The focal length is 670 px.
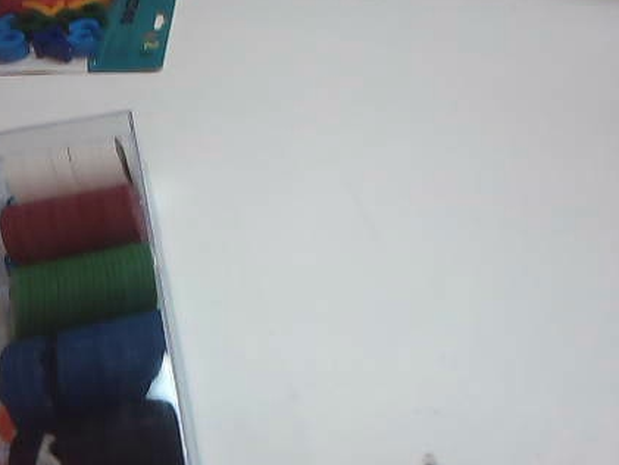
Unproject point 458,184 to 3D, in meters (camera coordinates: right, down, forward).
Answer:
(0.083, -0.027, 0.375)

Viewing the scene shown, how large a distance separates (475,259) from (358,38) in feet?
0.703

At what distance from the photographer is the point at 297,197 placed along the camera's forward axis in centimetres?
36.8

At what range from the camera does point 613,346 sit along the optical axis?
302 millimetres

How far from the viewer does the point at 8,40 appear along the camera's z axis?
0.461 m

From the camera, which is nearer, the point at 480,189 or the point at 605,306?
the point at 605,306

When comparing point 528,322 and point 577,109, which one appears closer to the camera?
point 528,322

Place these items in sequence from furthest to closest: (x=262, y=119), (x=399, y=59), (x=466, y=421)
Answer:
(x=399, y=59), (x=262, y=119), (x=466, y=421)

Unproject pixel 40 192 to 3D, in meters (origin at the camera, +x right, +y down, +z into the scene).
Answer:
(-0.129, -0.019, 0.321)

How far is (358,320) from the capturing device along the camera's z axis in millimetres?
312

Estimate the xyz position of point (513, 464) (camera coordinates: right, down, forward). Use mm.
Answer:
(80, 90, 265)

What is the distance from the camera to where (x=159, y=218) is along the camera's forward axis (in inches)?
14.05

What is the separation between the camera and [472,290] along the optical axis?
32.4 centimetres

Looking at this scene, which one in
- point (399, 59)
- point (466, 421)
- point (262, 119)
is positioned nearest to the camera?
point (466, 421)

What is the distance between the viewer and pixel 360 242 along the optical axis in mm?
345

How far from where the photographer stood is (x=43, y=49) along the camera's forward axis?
0.458m

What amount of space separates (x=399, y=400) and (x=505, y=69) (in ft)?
0.866

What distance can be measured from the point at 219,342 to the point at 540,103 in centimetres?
25.9

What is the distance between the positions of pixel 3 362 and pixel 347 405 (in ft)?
0.446

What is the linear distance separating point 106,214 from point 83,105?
15.1cm

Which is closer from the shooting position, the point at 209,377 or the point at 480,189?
the point at 209,377

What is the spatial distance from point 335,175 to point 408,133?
0.194 feet

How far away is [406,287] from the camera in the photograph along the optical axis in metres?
0.325
